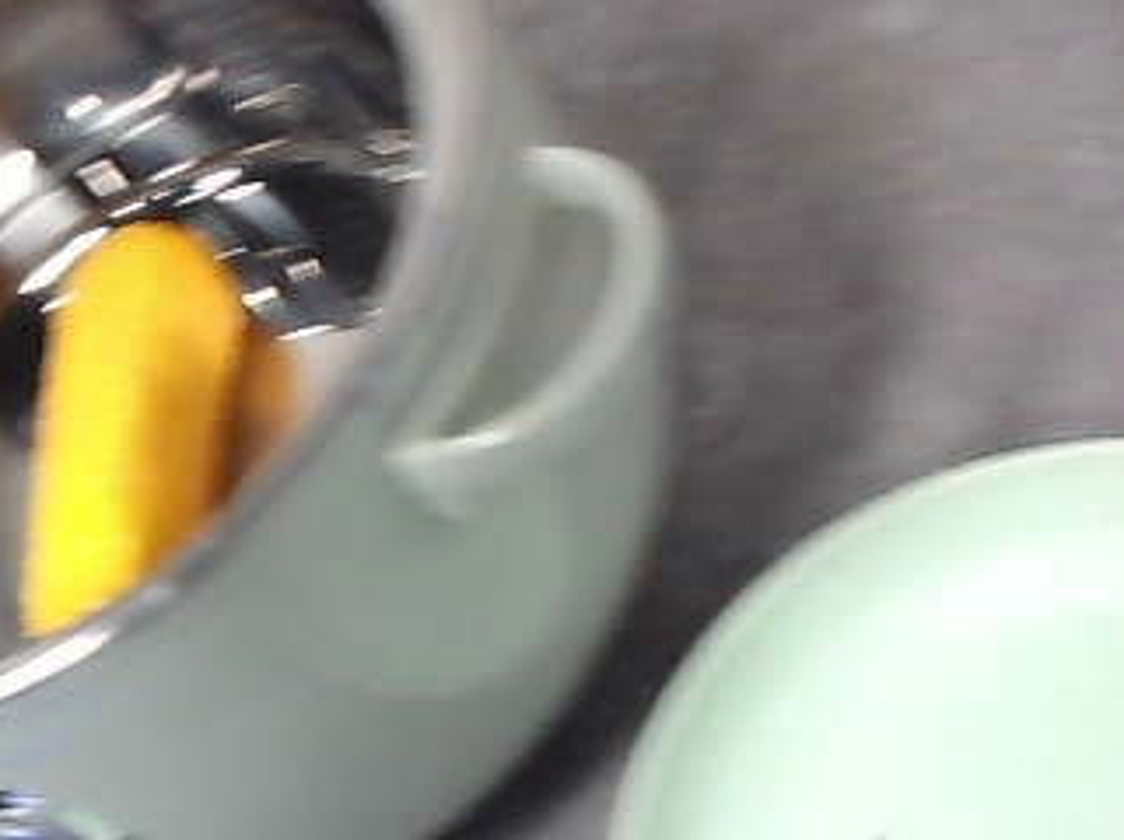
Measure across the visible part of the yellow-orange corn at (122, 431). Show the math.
Real size ≈ 4.7 cm
Edges: (37, 418), (234, 450)
Size in pixels = √((234 − 37)² + (450 − 418)²) = 200 px
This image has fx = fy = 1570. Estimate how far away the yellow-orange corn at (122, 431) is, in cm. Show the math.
Depth = focal length × real size / size in pixels = 1570 × 4.7 / 200 = 36.9 cm
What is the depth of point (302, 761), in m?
0.312
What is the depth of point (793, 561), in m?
0.348
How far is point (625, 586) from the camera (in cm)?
35.7
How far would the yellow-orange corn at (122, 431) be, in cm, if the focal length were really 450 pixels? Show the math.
Depth = focal length × real size / size in pixels = 450 × 4.7 / 200 = 10.6 cm
